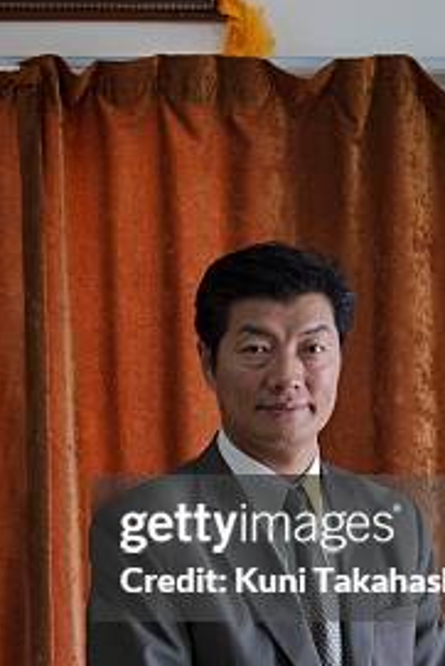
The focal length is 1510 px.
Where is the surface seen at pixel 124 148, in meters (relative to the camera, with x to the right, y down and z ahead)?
(-0.18, -0.33, 2.69)

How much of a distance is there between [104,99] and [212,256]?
34cm

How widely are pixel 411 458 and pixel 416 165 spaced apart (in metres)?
0.52

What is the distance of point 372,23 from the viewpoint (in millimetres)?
2793

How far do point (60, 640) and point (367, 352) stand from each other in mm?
736

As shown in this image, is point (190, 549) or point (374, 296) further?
point (374, 296)

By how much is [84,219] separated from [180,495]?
0.84 metres

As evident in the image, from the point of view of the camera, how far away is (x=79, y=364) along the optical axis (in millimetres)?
2687

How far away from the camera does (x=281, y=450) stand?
6.64ft

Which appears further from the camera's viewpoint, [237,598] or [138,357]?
[138,357]

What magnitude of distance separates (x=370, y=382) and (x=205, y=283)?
2.13 ft

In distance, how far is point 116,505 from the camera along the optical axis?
2009 mm

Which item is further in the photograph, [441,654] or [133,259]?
[133,259]

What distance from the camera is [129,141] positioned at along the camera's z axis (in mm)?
2694

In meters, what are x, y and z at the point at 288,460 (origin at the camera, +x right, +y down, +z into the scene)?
(0.09, 0.17, 2.03)

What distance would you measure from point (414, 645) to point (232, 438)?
367 mm

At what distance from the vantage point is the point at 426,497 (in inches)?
105

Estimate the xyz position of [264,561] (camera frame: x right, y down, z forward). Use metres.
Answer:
(0.05, 0.30, 1.97)

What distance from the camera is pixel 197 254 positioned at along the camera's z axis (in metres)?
2.69

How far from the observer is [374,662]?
1952 millimetres

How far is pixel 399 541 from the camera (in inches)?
82.7
